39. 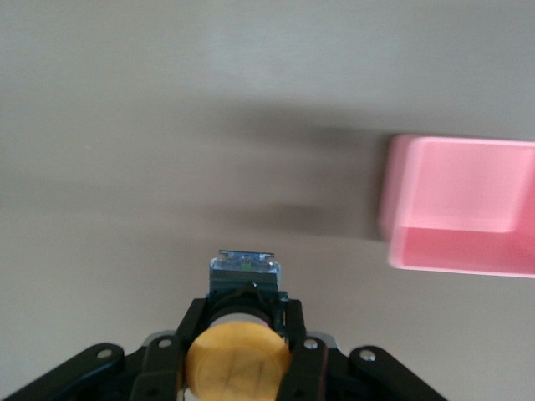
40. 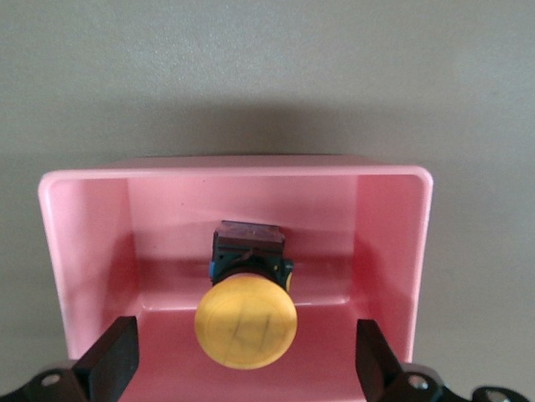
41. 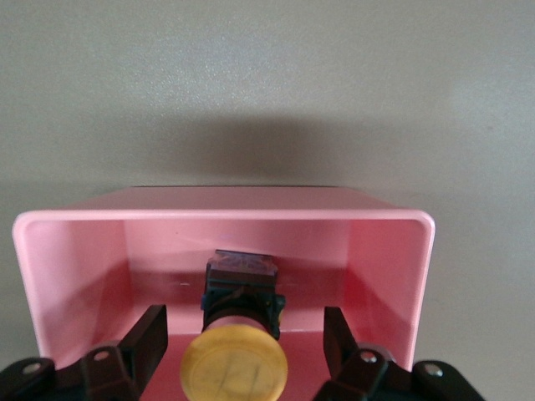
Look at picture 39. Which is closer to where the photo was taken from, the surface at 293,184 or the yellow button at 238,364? the yellow button at 238,364
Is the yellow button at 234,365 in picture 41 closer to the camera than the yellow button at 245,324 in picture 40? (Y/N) Y
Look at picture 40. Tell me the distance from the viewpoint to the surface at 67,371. approx. 0.114m
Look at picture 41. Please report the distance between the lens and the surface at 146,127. approx. 0.168m
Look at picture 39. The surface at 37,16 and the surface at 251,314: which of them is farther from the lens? the surface at 37,16
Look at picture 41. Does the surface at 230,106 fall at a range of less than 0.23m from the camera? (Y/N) Y
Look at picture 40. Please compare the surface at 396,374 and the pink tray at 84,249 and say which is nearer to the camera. the surface at 396,374
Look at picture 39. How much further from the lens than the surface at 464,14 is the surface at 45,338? approx. 0.139m
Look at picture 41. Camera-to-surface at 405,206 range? approx. 0.189m
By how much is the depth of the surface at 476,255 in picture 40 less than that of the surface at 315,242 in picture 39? 0.112m
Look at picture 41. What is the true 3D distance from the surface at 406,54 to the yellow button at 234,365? approx. 0.168m
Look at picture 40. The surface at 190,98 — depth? approx. 0.195m
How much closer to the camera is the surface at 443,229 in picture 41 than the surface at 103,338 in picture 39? 0.206m
